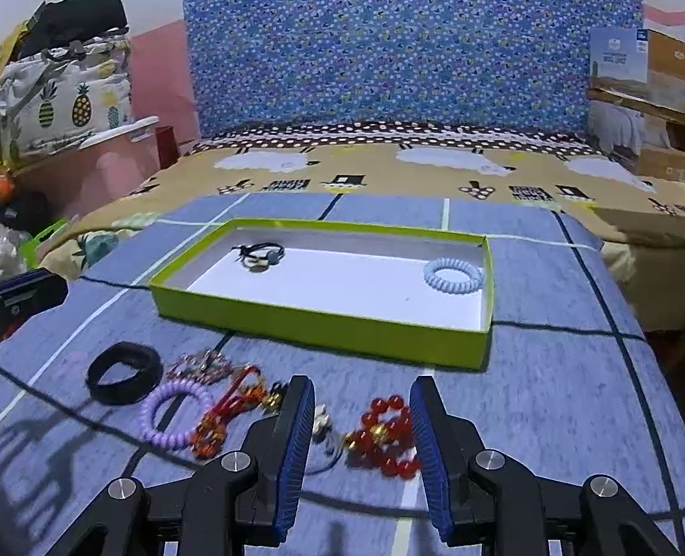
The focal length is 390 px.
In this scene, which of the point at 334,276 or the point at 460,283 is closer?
the point at 460,283

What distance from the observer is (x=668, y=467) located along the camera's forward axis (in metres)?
0.14

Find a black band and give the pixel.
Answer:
(123, 365)

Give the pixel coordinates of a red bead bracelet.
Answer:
[387, 434]

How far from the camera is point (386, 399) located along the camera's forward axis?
0.752 ft

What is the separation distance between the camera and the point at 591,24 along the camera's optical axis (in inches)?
41.26

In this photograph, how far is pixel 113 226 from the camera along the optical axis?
0.73 m

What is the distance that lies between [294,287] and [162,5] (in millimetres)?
1750

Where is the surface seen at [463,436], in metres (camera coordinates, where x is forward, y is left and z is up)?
(0.084, -0.029, -0.038)

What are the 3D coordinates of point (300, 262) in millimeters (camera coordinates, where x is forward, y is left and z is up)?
(387, 42, 15)

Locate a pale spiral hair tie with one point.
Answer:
[454, 273]

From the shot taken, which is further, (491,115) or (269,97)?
(269,97)

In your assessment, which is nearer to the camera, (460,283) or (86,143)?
(460,283)

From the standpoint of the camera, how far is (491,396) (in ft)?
0.73

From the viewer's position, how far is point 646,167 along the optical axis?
94.0 centimetres

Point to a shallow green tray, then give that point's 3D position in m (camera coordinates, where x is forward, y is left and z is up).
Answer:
(324,332), at (0.265, 0.012, -0.038)

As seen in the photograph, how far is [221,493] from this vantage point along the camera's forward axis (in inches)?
2.54

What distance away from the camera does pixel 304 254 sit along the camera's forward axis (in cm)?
40.2

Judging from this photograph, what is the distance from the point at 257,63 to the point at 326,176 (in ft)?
2.85

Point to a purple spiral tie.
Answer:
(171, 415)

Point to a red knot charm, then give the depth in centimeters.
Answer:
[230,403], 22.5 centimeters

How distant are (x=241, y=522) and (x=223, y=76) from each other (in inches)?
68.13

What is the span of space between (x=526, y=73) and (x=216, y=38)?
4.214 feet
